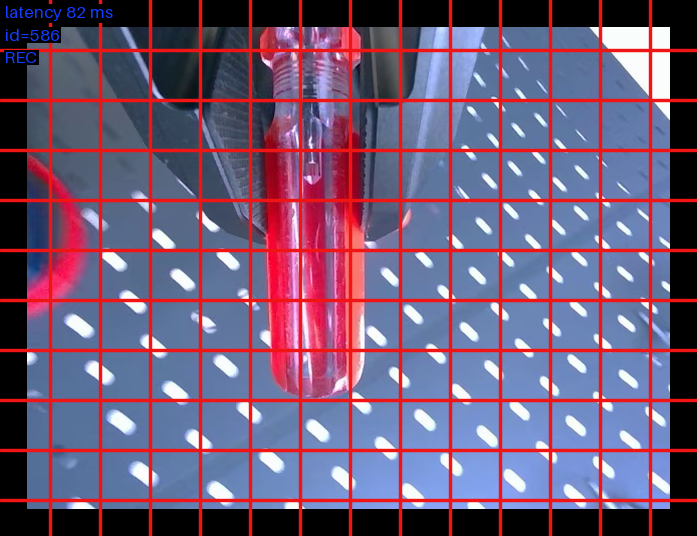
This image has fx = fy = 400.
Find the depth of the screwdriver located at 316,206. 8.4 centimetres.
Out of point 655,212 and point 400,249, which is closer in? Point 400,249.
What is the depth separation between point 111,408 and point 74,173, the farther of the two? 2.4 centimetres.
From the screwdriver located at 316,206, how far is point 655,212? 27.0 centimetres.
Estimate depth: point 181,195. 18.8 centimetres.
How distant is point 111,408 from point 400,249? 14.6 centimetres.
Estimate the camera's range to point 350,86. 8.6 centimetres.
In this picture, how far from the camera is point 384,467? 17.2 centimetres.
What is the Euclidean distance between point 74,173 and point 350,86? 15.6 centimetres.
